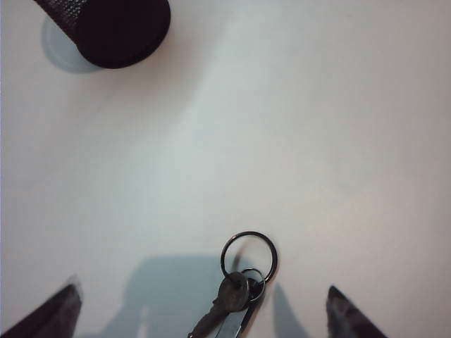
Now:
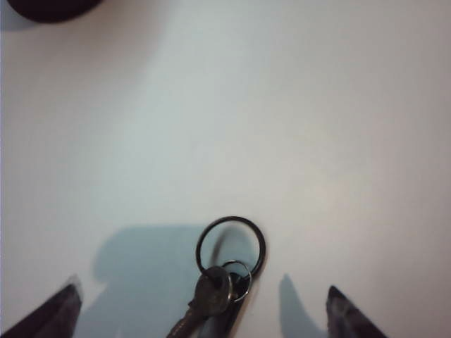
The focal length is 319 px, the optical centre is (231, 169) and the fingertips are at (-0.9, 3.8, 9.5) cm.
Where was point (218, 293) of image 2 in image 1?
[238, 294]
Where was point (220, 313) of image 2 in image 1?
[239, 310]
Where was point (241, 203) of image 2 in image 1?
[259, 219]
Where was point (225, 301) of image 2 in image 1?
[243, 300]
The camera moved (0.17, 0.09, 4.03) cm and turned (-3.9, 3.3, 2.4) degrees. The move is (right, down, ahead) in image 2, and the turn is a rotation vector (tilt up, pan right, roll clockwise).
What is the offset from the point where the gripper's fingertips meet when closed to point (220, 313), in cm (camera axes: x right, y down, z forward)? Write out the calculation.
In image 1: (239, 310)
Lens distortion: small
Without the rotation = (239, 310) rotated by (3.9, -3.3, -2.4) degrees = (226, 285)
Parallax in y = 285 - 313 = -28 px
Pixels from centre = 285 - 169 = 116 px
Depth = (focal length · move down - pixels from centre · move ahead) / parallax = (319 · 0.09 - 116 · 4.03) / (-28) = (28.71 - 467.48) / (-28) = -438.77 / (-28) = 15.7 cm
Right of the camera = (x - centre x) · depth / focal length = (220 - 231) · 15.7 / 319 = -0.5 cm
Down from the camera = (y - centre y) · depth / focal length = (313 - 169) · 15.7 / 319 = 7.1 cm
From the fingertips = (right, down, depth) - fingertips = (-0.5, 7.1, 15.7) - (-0.9, 3.8, 9.5) = (0.4, 3.3, 6.2) cm
Between the fingers? no
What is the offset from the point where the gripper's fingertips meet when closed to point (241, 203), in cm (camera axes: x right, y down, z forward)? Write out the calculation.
In image 1: (259, 219)
Lens distortion: small
Without the rotation = (259, 219) rotated by (3.9, -3.3, -2.4) degrees = (242, 196)
Parallax in y = 196 - 203 = -7 px, too small to triangulate
Depth by eye ≈ 17.1 cm
Right of the camera = (x - centre x) · depth / focal length = (241 - 231) · 17.1 / 319 = 0.5 cm
Down from the camera = (y - centre y) · depth / focal length = (203 - 169) · 17.1 / 319 = 1.8 cm
From the fingertips = (right, down, depth) - fingertips = (0.5, 1.8, 17.1) - (-0.9, 3.8, 9.5) = (1.4, -2.0, 7.6) cm
Between the fingers? no
